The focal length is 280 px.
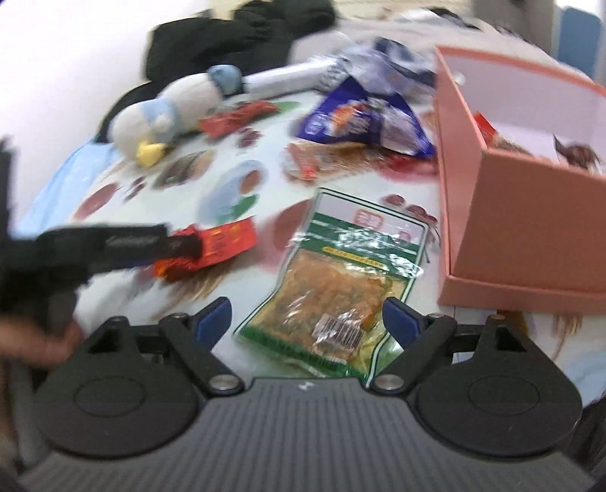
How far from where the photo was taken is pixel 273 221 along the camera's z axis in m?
0.271

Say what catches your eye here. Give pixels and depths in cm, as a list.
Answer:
- salmon-pink cardboard box (530, 227): 10.1 cm

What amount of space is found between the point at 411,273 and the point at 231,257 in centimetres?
15.4

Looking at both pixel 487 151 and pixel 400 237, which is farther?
pixel 400 237

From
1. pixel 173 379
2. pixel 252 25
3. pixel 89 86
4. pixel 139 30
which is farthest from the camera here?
pixel 139 30

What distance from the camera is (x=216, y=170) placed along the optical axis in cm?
36.6

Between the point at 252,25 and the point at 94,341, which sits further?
the point at 252,25

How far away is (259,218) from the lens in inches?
10.93

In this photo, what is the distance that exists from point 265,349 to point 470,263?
0.138 metres

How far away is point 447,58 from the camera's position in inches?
11.90

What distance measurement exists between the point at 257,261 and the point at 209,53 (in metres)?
0.600

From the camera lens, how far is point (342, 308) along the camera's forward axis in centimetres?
18.4

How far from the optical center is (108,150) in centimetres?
54.4

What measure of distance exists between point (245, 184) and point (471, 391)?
31.5 centimetres

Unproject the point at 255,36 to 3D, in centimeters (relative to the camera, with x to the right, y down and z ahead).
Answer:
(-13.7, -51.6, 59.2)

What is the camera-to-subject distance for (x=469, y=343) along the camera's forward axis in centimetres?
7.6

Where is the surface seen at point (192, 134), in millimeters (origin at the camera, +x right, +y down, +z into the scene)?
(-221, -191, 481)

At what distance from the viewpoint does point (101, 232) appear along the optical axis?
0.118 m
